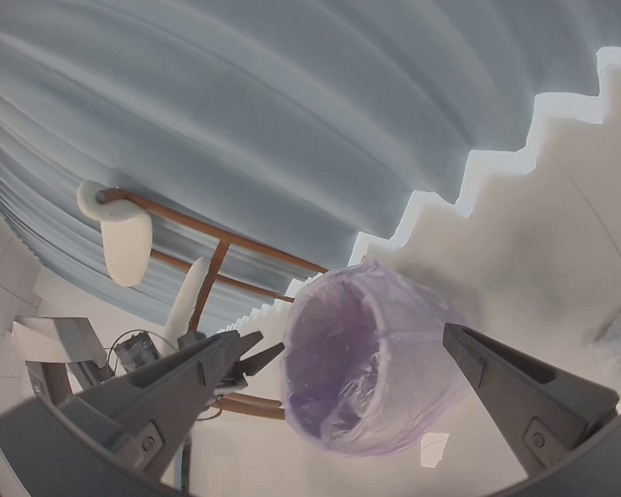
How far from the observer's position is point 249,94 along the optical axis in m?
0.362

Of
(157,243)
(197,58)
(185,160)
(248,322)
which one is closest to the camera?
(197,58)

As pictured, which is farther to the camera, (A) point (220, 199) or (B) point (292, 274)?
(B) point (292, 274)

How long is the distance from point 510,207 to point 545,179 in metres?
0.083

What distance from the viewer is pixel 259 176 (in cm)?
55.8

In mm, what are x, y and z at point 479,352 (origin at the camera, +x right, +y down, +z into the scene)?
(59, 40, 63)

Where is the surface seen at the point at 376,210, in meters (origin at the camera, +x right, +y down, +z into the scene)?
(0.159, -0.091, 0.516)

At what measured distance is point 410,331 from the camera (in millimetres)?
196

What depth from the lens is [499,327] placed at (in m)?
0.265

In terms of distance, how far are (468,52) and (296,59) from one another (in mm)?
245

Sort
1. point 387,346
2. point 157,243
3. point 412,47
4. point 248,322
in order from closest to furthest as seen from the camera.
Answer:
point 387,346
point 412,47
point 157,243
point 248,322

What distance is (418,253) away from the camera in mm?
475

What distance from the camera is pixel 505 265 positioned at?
0.927ft

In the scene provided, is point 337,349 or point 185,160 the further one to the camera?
point 185,160

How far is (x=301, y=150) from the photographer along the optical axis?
0.421 m

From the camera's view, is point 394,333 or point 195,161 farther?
point 195,161

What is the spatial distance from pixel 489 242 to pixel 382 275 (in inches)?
9.81

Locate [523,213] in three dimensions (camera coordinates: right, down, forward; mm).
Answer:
(360, -52, 269)

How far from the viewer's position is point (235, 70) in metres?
0.338

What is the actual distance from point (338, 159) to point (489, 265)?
36.6 cm

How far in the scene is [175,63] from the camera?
0.304 meters

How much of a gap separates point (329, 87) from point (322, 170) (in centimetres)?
18.8

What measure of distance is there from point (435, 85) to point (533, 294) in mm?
388
